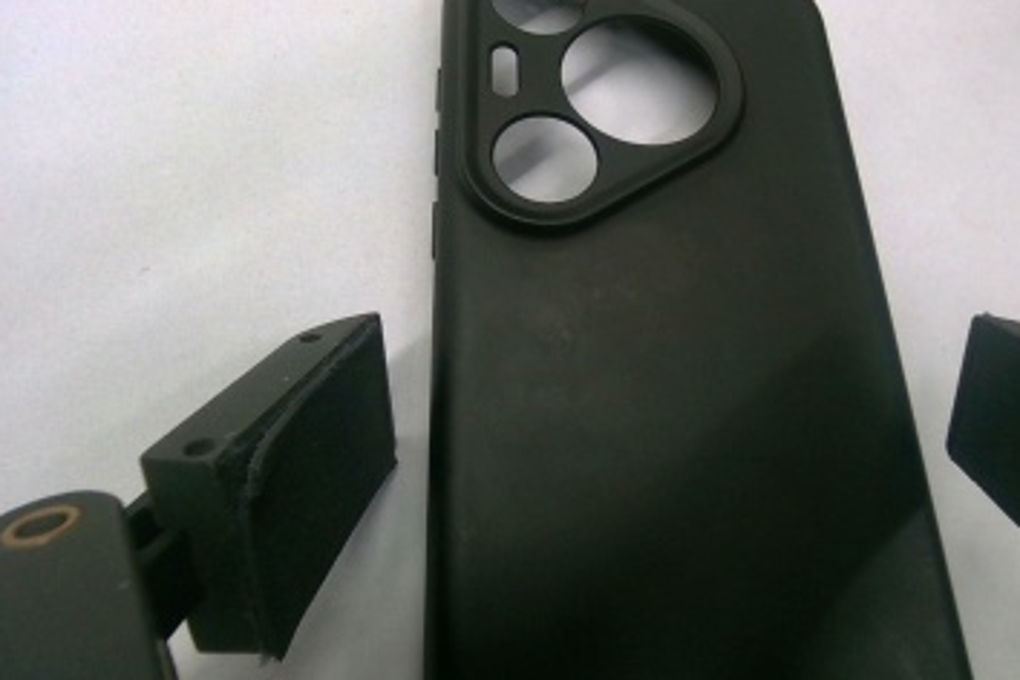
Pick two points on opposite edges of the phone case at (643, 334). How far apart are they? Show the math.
Physical size ≈ 7.5 cm
Edges: (436, 334), (891, 334)
Apparent size = 891 − 436 = 455 px
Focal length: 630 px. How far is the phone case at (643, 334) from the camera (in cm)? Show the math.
Distance from the camera = focal length × physical size / apparent size = 630 × 7.5 / 455 = 10.4 cm
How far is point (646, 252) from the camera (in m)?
0.104
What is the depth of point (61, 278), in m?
0.099
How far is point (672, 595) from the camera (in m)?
0.088
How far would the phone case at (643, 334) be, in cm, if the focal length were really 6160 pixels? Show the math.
Distance from the camera = focal length × physical size / apparent size = 6160 × 7.5 / 455 = 101.5 cm
